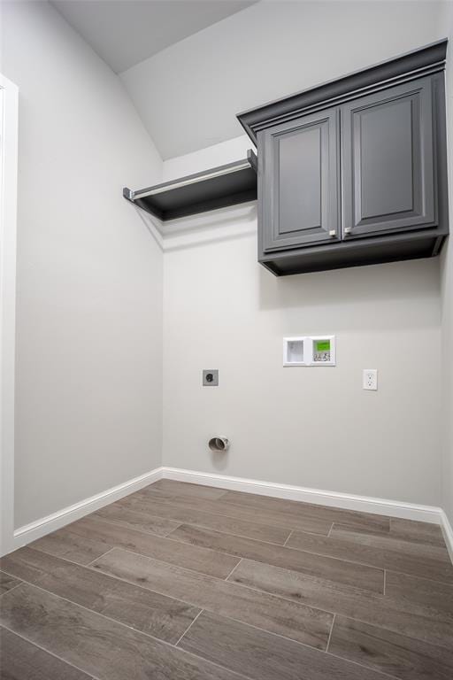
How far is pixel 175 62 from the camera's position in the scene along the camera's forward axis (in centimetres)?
224

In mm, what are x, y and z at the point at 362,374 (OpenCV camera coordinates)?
(776, 200, 2072)

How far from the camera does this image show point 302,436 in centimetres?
222

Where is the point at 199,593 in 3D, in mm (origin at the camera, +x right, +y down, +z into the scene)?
(-97, 913, 1306)

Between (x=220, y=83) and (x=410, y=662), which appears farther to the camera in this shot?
(x=220, y=83)

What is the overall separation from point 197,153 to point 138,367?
1607 millimetres

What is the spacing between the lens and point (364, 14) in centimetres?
184

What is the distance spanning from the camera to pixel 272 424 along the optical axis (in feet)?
7.59

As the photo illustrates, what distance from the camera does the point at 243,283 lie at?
2.45m

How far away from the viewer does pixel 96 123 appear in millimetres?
2158

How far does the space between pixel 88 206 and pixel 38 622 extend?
1920 millimetres

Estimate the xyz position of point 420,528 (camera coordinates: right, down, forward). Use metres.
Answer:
(0.98, 0.95, 1.83)

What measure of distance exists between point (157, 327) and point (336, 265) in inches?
52.1

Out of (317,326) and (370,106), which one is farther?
(317,326)

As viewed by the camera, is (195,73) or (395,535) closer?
(395,535)

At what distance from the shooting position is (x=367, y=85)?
5.75ft

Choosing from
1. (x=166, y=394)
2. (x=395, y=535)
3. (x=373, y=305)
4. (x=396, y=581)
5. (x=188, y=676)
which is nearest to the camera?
(x=188, y=676)

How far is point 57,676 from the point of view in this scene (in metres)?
0.97

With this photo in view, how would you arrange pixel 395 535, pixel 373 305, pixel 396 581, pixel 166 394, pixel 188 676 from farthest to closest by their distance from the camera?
1. pixel 166 394
2. pixel 373 305
3. pixel 395 535
4. pixel 396 581
5. pixel 188 676

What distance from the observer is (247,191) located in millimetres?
2434

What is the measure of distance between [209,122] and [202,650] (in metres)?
2.77

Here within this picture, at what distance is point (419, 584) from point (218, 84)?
9.18 feet

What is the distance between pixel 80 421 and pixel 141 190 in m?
1.48
